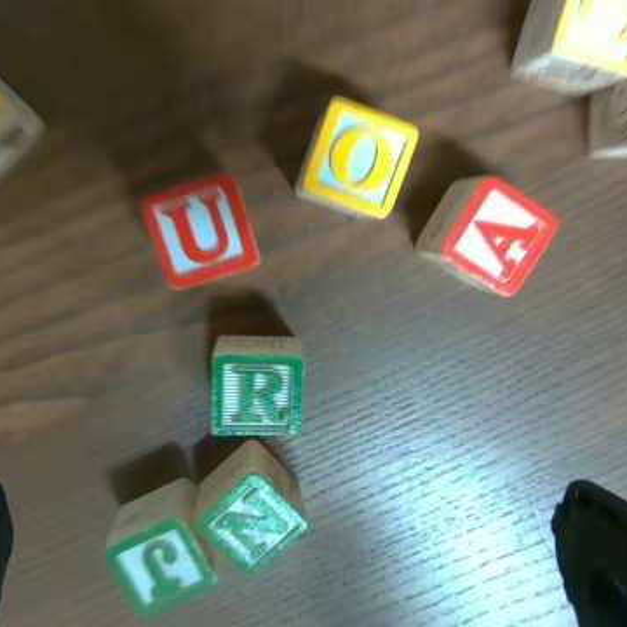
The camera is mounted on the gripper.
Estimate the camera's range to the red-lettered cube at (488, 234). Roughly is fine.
7 in
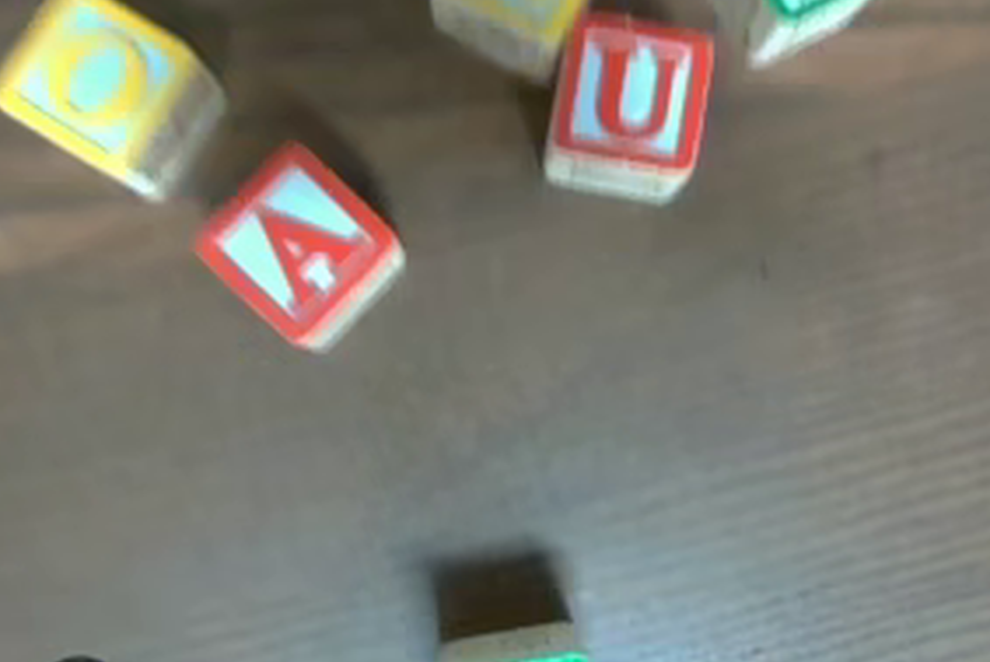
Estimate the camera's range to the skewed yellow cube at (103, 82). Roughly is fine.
9 in
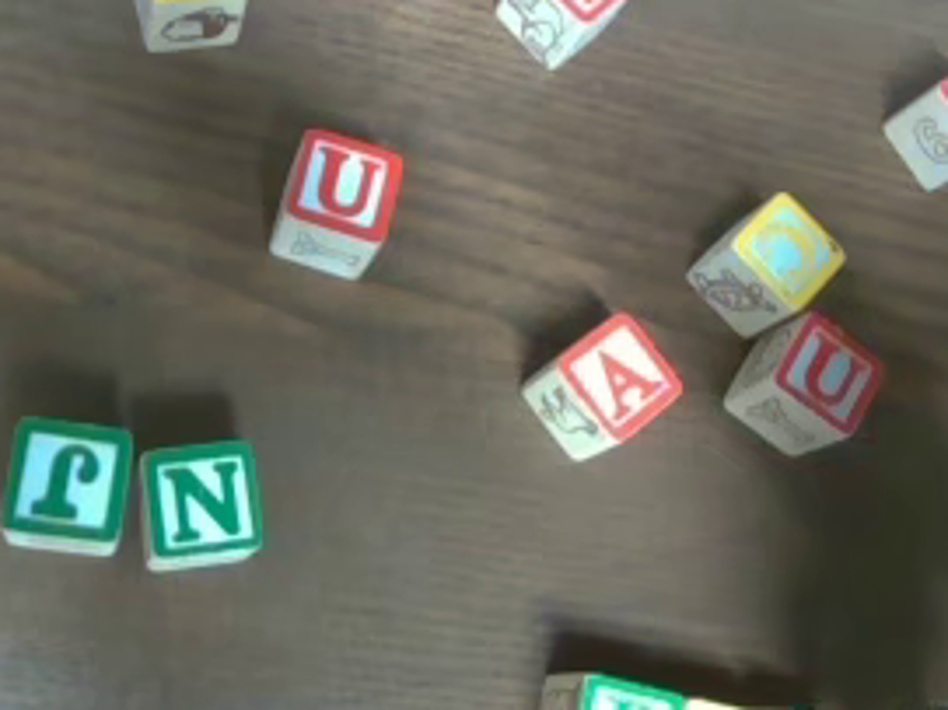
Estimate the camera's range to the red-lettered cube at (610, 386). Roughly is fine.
13 in
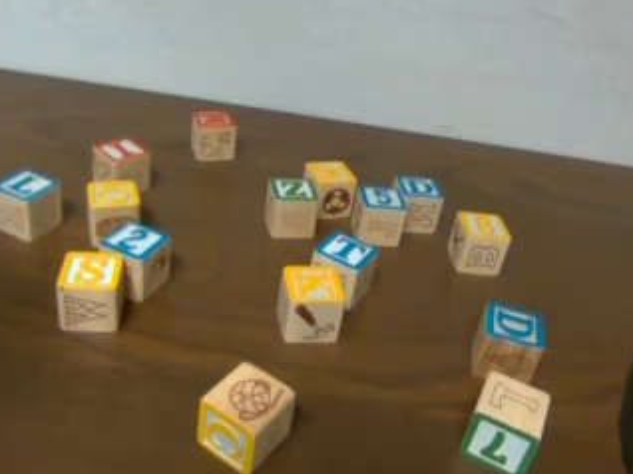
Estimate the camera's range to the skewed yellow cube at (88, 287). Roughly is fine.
13 in
